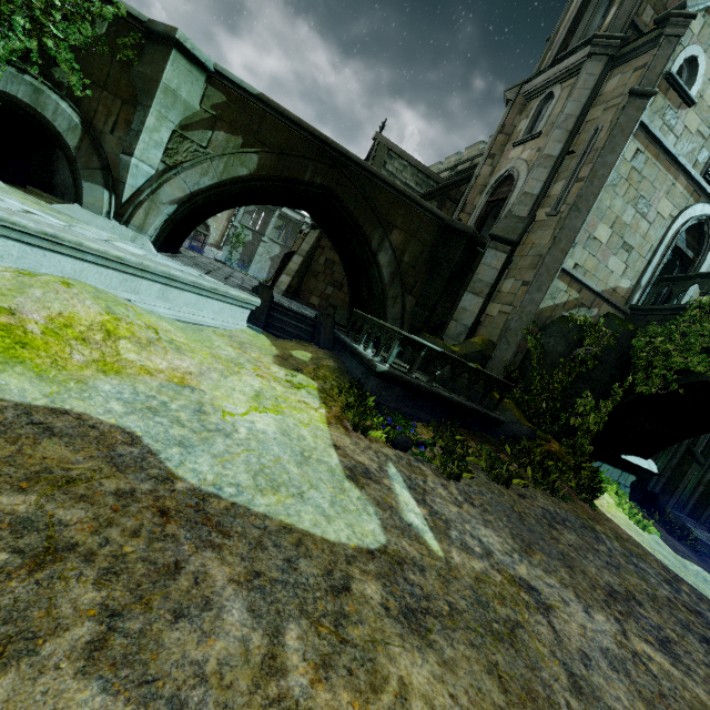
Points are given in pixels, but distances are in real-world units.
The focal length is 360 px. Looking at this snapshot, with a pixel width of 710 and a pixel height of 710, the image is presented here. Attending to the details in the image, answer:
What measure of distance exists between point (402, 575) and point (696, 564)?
463 inches

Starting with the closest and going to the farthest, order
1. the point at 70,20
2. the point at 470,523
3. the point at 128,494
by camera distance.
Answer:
the point at 128,494 < the point at 470,523 < the point at 70,20

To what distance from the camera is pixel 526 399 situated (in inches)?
413

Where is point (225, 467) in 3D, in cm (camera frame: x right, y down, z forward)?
(-143, 125, 393)

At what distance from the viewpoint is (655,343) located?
10.4 m

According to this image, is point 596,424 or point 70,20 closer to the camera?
point 70,20

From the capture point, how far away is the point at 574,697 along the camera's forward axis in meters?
3.28

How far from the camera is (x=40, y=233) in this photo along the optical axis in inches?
205

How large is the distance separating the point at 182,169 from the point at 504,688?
37.8ft

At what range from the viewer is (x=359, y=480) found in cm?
507

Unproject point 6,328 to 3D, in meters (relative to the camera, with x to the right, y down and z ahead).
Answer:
(-3.90, -0.29, 3.97)

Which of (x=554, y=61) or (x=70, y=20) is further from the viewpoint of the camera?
(x=554, y=61)

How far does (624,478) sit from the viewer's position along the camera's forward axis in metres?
12.5

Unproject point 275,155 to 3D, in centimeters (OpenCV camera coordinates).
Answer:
(-220, -553, 987)

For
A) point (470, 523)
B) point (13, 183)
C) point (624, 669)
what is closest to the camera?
point (624, 669)

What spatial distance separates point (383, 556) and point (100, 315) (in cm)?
527

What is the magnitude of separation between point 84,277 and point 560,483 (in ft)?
36.2

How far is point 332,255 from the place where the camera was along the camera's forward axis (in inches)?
741

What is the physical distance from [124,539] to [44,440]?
1.23 metres

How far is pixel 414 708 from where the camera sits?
2328 millimetres

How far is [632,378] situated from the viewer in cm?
1100

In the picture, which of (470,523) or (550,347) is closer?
(470,523)

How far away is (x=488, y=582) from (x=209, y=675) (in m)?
3.52
